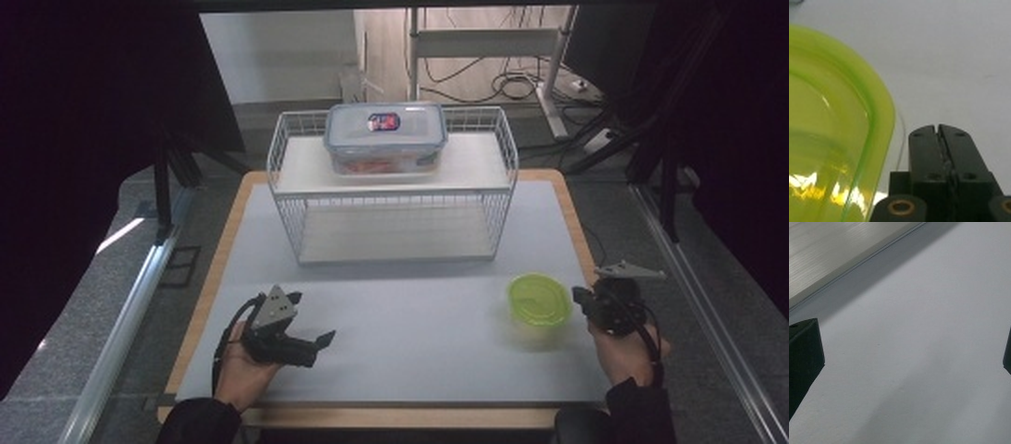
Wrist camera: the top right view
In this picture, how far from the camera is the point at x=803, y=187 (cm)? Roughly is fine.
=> It's roughly 16 centimetres from the lens.
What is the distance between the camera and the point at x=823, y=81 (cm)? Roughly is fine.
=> It's about 19 centimetres away.
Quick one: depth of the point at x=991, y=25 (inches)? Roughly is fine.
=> Estimated at 9 inches.
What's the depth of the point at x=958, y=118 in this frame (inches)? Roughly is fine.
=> Estimated at 7 inches.
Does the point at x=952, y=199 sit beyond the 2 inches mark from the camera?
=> Yes
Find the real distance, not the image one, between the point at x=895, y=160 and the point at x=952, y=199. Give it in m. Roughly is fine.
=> Straight line: 0.09 metres.
